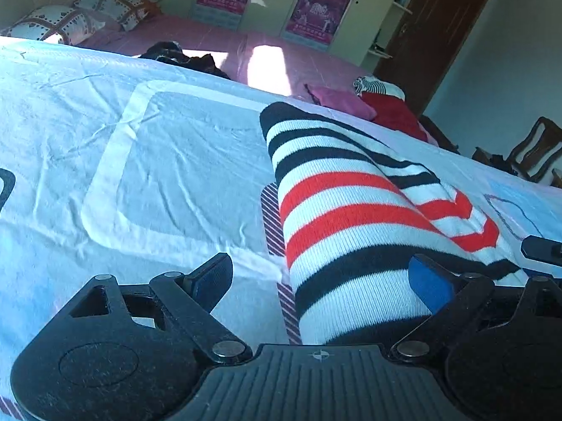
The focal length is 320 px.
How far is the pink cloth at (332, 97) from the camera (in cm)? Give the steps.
Actual span ~ 30.2 cm
Edge pixels: (306, 89), (374, 111)
Span in the image = sqrt((374 - 306)**2 + (111 - 89)**2) = 71 px
Distance from the camera = focal length * actual span / span in the image = 320 * 30.2 / 71 = 136.1 cm
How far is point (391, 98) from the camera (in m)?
1.526
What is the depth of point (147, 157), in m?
0.258
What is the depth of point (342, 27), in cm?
235.9
